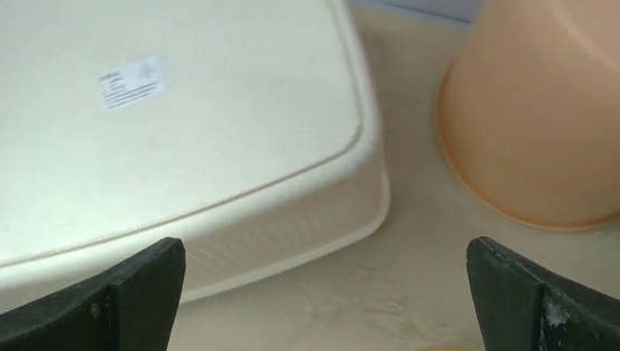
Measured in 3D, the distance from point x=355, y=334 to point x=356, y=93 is 25.2 cm.
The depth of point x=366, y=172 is 32.4 cm.
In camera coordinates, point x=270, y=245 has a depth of 38.9 cm.
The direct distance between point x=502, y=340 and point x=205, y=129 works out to 24.9 cm.
